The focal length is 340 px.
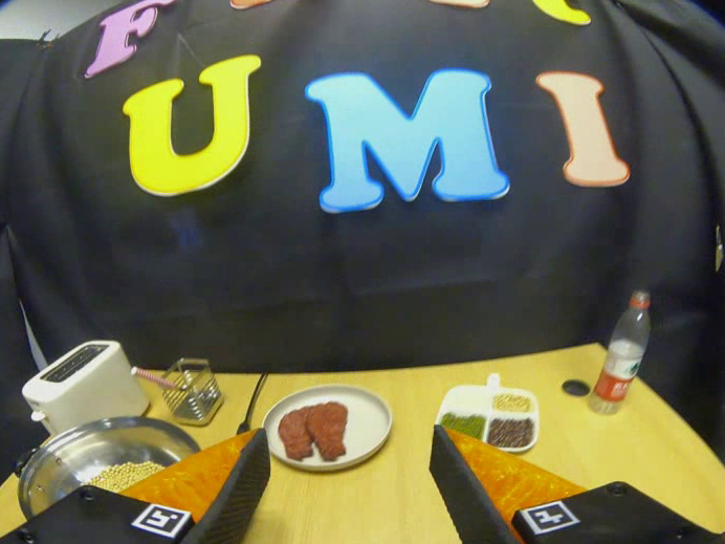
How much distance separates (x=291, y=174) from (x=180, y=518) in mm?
611

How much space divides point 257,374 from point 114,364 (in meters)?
0.327

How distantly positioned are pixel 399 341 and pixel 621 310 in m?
0.558

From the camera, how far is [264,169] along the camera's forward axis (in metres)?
0.588

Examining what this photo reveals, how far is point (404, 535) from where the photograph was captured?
26.9 cm

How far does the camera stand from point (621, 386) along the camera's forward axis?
0.382 m

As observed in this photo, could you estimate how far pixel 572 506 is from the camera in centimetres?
5.7

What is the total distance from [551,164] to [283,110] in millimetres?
532

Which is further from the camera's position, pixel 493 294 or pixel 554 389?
pixel 493 294

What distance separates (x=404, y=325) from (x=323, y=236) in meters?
0.258

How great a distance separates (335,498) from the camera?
34.0cm

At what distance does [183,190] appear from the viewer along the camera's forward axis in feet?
1.922

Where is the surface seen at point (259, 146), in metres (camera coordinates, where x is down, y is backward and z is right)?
(-0.273, -0.576, -0.191)

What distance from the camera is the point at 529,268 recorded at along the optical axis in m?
0.627

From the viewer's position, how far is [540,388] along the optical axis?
0.527 metres

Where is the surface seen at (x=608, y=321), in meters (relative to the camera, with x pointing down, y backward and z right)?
(0.120, -0.644, 0.592)

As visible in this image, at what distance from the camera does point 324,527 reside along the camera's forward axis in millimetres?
289

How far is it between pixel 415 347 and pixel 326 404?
24.4 centimetres

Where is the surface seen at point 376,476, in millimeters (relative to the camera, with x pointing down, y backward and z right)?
(313, -378, 22)
